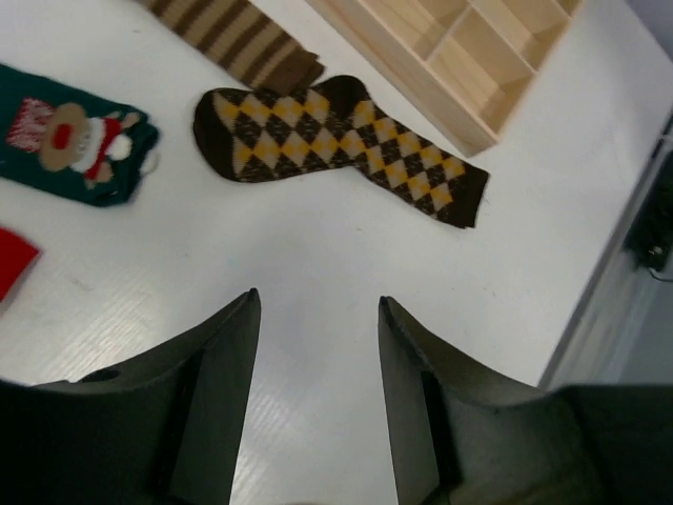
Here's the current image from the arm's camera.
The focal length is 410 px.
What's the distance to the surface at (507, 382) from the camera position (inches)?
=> It's about 3.0 in away.
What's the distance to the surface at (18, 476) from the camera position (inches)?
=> It's about 1.6 in away.
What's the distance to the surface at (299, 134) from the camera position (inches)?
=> It's about 15.5 in away.
